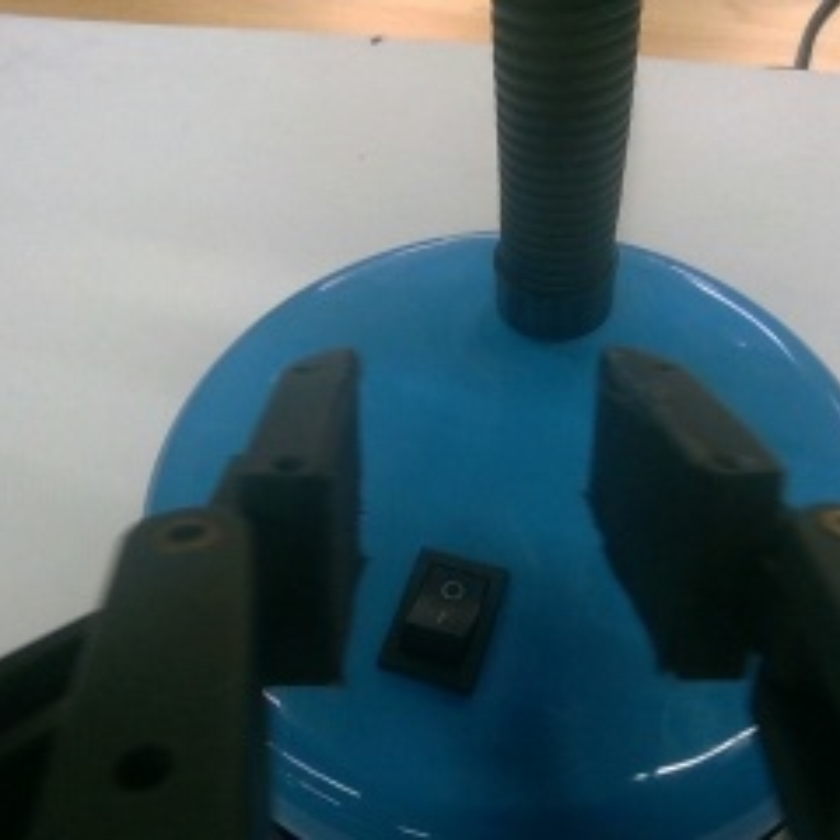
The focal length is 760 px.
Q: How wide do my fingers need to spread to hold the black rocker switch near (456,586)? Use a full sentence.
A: The black rocker switch near (456,586) has a width of 1.4 centimeters.
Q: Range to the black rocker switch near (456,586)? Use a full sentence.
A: The estimated depth of the black rocker switch near (456,586) from the camera is 11.8 centimeters.
